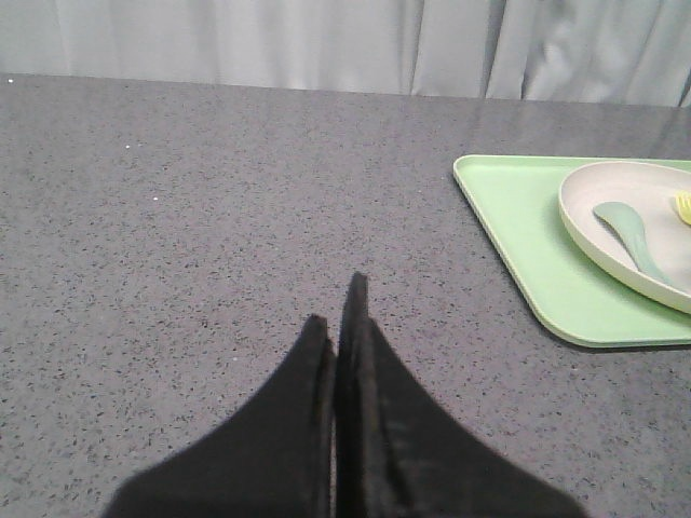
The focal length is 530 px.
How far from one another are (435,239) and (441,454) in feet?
1.298

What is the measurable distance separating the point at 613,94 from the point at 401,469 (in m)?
0.844

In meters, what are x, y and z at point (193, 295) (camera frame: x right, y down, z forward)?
(-0.108, 0.043, 0.376)

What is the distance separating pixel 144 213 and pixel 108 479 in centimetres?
23.6

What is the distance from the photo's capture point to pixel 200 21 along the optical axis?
2.126 feet

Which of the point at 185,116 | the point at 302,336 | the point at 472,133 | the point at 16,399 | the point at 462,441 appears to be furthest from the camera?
the point at 472,133

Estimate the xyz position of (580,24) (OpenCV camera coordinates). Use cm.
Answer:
(31.1, -28.0, 71.0)

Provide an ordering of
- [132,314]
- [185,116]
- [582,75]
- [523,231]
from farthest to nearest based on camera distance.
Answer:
[582,75] → [185,116] → [523,231] → [132,314]

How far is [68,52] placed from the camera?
2.132 ft

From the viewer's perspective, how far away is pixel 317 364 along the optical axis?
0.320 ft

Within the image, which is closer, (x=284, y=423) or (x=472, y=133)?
(x=284, y=423)

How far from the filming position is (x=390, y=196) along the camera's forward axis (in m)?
0.509

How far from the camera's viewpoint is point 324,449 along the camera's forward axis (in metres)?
0.085

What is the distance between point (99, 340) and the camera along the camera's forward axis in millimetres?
335

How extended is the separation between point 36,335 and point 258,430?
0.319m

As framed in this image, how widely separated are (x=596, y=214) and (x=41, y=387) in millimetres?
461

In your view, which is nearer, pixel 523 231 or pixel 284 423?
pixel 284 423

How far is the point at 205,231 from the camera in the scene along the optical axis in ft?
1.429

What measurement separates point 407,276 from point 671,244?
0.832ft

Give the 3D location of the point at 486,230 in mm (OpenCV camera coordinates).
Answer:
(123, -4, 464)

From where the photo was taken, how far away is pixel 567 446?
306 millimetres

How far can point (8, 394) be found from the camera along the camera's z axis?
0.298 m

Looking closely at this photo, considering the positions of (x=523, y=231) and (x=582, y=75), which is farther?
(x=582, y=75)
